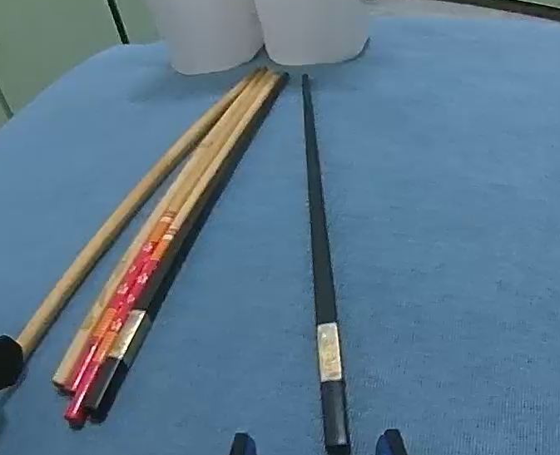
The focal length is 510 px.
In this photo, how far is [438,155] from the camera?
21.6 cm

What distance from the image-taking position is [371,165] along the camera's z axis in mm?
220

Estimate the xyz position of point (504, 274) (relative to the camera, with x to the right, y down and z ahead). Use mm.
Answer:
(74, 14, 157)

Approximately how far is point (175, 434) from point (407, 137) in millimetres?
167

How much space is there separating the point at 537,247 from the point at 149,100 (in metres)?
0.27

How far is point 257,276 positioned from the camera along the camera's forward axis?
0.18 m

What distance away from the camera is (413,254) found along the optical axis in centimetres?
17.2

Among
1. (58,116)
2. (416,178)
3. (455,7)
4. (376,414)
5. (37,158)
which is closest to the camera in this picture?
(376,414)

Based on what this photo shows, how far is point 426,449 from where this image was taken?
0.12 metres

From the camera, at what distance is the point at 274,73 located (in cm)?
31.3

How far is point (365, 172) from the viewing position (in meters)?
0.22

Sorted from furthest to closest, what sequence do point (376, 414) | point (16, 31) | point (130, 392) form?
point (16, 31), point (130, 392), point (376, 414)

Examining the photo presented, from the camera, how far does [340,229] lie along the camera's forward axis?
7.49 inches

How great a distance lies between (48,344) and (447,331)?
0.472 ft

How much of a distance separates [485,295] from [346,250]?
0.05 meters

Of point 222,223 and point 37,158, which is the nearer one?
point 222,223

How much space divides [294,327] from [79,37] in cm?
152.3

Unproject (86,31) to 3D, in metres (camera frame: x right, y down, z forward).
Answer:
(-0.589, -0.619, 1.413)

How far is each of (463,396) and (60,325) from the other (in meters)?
0.15

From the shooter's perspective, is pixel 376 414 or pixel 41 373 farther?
pixel 41 373

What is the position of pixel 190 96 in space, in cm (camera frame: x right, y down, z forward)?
(-5.8, -8.7, 32.6)

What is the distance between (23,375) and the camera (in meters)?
0.17
